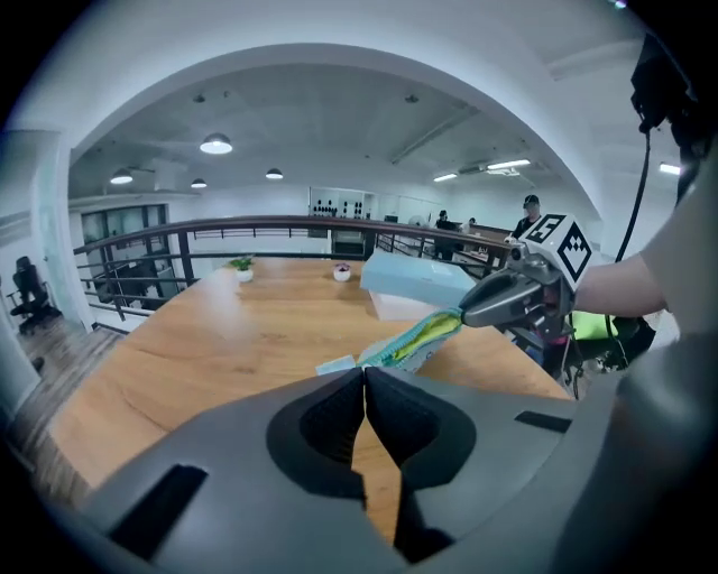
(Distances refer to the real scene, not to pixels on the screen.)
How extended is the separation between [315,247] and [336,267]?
18.775ft

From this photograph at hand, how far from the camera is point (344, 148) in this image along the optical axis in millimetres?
4630

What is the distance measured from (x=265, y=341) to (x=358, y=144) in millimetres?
6001

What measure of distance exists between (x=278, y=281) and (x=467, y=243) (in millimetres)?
1276

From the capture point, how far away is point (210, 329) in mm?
305

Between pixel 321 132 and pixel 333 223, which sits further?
pixel 321 132

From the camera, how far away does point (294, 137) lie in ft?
12.316

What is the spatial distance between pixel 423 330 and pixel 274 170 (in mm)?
6098

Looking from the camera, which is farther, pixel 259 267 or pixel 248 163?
pixel 248 163

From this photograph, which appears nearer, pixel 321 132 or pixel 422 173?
pixel 321 132

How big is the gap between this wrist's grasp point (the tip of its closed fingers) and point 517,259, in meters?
0.238

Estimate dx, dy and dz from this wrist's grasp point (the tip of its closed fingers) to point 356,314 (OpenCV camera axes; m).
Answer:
(-0.018, 0.023, 0.334)

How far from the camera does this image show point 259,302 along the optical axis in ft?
1.451

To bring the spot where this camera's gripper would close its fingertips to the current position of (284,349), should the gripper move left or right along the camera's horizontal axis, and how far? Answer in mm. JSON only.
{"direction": "left", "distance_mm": 153}

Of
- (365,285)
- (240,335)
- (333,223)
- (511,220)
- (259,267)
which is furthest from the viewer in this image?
(511,220)

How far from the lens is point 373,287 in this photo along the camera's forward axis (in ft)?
1.426

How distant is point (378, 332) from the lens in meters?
0.382

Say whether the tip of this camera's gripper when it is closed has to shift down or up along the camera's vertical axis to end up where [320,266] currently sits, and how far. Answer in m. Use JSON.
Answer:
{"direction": "up", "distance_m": 0.148}

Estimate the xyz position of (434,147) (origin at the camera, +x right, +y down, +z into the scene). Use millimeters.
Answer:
(2093, -3896, 3757)

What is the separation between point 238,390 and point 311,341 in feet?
0.532

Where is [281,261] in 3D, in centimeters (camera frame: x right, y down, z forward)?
(-40.1, -12.2, 81.2)

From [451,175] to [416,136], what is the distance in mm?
1967

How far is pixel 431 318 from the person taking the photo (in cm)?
19.3

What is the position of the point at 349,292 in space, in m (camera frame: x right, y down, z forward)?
(-0.036, 0.021, 0.570)

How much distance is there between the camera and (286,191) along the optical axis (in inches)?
210.20

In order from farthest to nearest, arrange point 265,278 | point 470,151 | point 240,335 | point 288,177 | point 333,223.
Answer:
point 288,177
point 470,151
point 333,223
point 265,278
point 240,335

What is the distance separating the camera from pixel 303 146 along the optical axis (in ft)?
14.138
